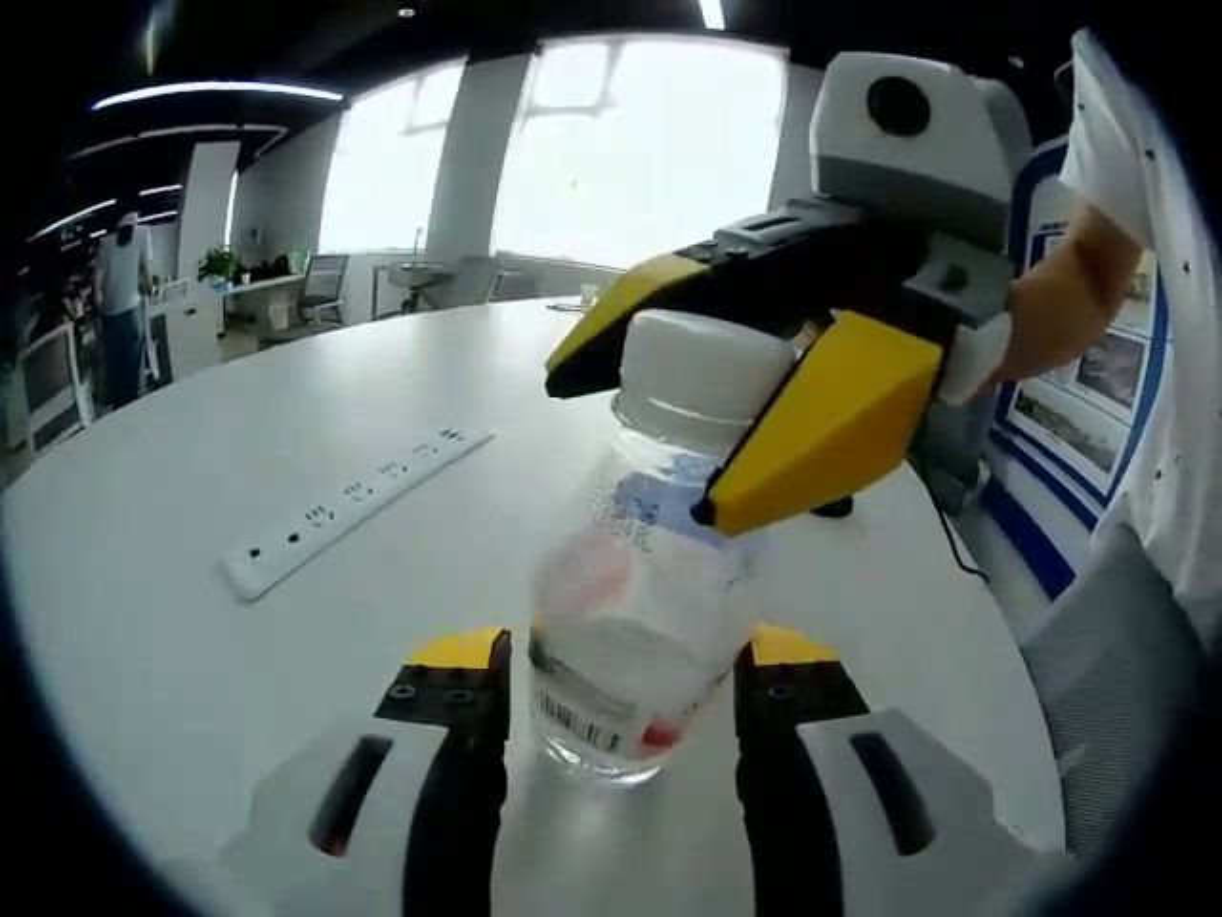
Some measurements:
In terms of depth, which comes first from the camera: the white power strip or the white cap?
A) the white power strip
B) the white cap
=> B
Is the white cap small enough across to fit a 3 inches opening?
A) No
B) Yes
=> B
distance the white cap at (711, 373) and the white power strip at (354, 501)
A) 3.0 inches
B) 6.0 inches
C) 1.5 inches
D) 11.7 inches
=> D
